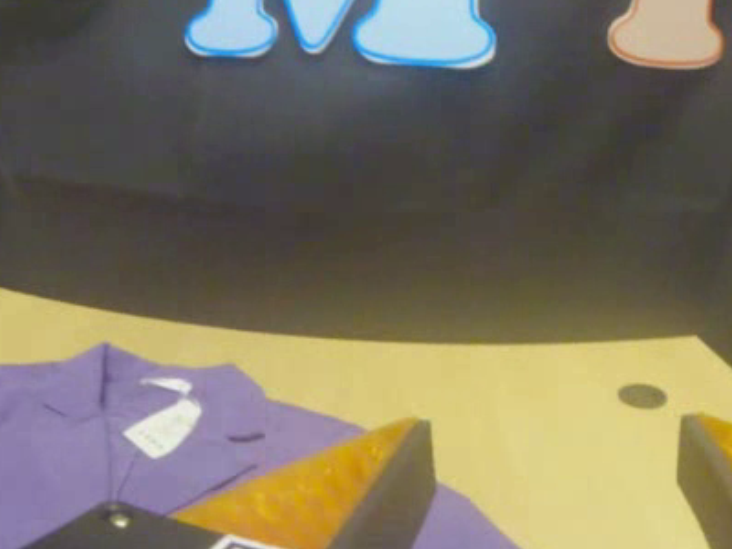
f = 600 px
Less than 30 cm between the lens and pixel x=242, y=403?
no
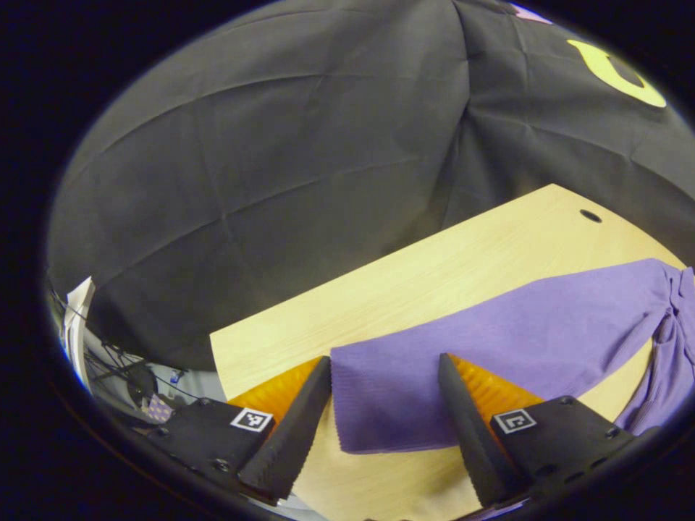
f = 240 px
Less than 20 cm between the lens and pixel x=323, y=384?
yes
